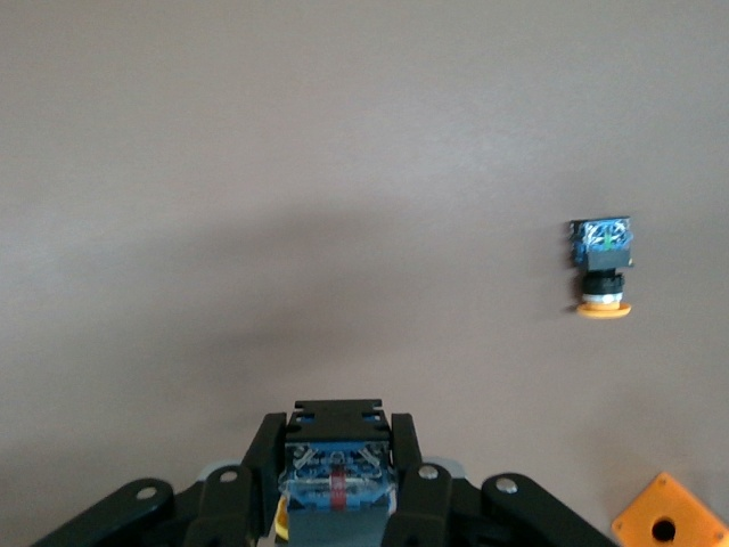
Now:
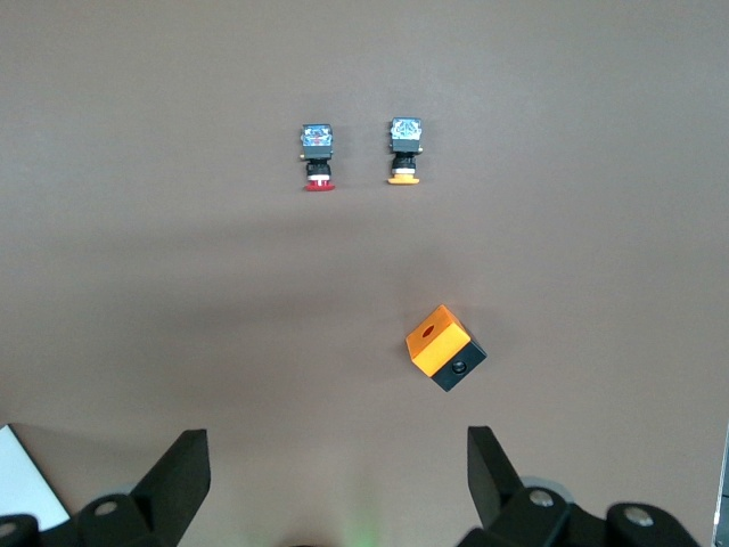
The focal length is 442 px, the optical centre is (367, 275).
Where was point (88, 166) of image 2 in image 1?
[129, 341]
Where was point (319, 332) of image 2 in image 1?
hidden
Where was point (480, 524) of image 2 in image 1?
on the gripper
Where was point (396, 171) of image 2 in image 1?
[591, 298]
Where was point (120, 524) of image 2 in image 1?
on the gripper
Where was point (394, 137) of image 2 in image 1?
[589, 248]
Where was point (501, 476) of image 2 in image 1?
on the gripper
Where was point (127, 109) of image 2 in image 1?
[177, 256]
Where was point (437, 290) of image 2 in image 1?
[655, 452]
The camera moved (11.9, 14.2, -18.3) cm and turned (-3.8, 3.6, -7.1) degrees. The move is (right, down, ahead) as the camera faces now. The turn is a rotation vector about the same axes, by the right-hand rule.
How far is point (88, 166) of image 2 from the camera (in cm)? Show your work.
Match in image 1: (129, 341)
Lens distortion: small
With the camera's turn undone = (129, 341) rotated by (3.8, -3.6, 7.1) degrees = (89, 281)
Disparity in y = 281 - 166 = 115 px
Pixels from centre = 281 - 275 = 6 px
Depth = (focal length * move down - pixels from centre * move ahead) / disparity = (442 * 14.2 - 6 * (-18.3)) / 115 = (6276.4 - (-109.8)) / 115 = 6386.2 / 115 = 55.5 cm
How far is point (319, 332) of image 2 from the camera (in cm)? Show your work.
Match in image 1: hidden, so can't triangulate
Depth by eye ~ 61.3 cm
